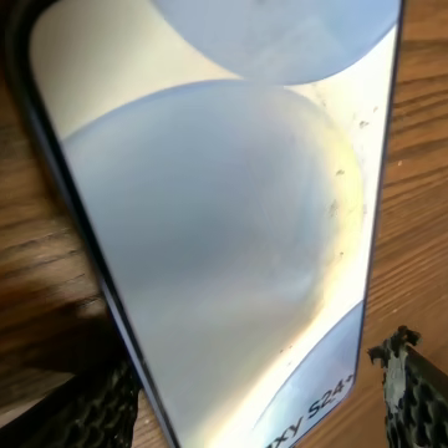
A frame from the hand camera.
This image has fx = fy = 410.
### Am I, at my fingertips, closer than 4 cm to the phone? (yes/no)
no

